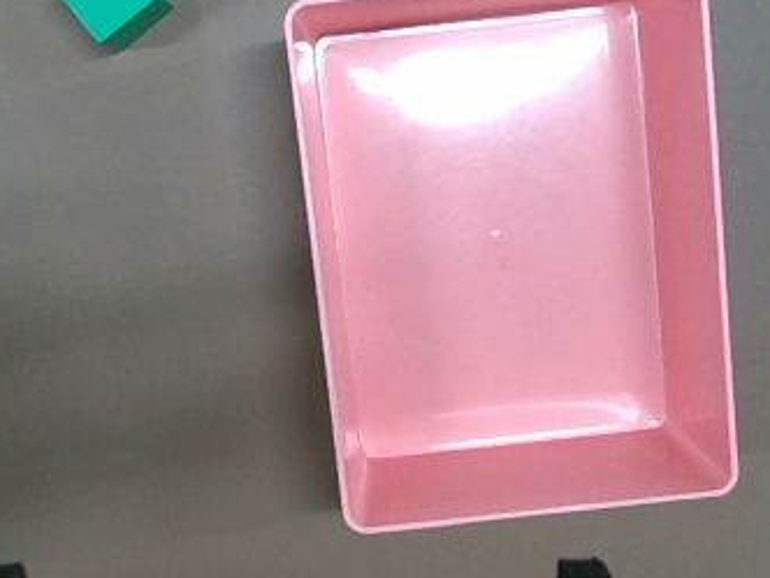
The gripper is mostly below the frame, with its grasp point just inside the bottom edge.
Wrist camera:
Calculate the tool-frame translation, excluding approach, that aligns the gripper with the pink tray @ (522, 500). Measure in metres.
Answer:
Right by 0.121 metres; down by 0.145 metres.
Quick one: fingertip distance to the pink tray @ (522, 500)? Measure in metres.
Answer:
0.430 metres.
